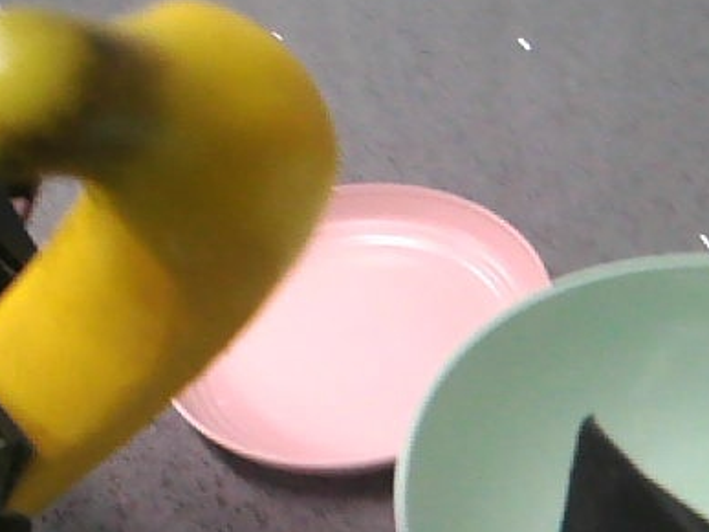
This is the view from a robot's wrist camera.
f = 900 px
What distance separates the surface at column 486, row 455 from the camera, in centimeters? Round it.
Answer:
Approximately 32 centimeters.
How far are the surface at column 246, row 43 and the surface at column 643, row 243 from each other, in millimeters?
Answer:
Best guess: 397 millimeters.
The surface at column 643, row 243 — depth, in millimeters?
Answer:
Looks like 497 millimeters.
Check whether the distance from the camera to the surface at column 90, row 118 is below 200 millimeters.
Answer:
yes
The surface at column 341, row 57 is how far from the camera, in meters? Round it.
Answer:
Approximately 0.72 meters.
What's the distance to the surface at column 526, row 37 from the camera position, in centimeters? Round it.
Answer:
About 70 centimeters from the camera.
